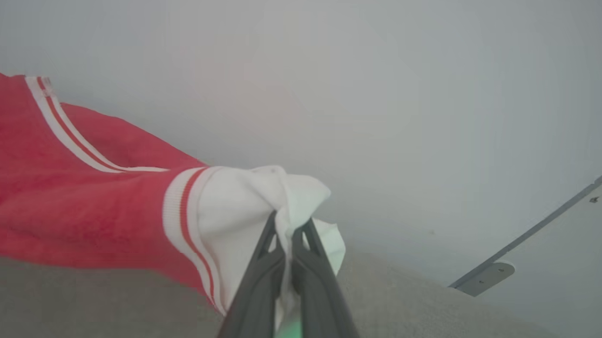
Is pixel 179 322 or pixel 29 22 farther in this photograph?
pixel 29 22

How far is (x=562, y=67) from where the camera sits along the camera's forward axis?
11.18 inches

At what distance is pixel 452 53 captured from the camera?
0.299 m

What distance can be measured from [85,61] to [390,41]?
1.481 ft

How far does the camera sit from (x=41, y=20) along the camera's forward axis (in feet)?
1.223

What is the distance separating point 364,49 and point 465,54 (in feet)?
0.345

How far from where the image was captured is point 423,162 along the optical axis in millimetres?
383

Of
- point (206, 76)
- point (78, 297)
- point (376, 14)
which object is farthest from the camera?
point (206, 76)

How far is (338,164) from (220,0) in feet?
0.875

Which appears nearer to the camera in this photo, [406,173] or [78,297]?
[78,297]

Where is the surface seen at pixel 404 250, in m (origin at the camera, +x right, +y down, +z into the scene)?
(0.184, 0.147, 0.494)

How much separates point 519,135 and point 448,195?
4.56 inches

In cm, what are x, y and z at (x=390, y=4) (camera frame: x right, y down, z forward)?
(9.2, -17.0, 28.2)

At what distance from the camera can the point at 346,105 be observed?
0.358 meters

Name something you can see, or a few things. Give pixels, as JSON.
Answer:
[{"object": "bracket", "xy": [484, 275]}]

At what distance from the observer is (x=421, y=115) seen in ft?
1.134

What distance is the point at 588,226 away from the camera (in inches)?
17.06

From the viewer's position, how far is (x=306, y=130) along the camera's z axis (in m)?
0.393
